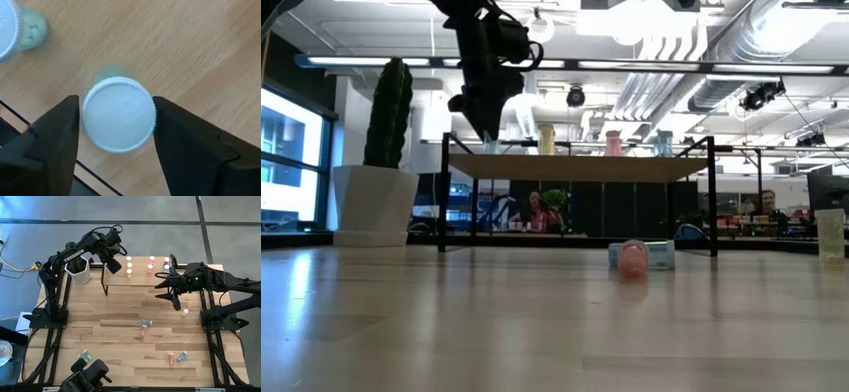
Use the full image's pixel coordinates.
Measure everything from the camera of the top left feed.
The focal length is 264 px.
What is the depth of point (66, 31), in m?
0.148
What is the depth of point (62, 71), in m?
0.151
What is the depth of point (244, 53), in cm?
14.7
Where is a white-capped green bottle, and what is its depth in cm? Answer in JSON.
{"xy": [119, 112], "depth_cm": 9.1}
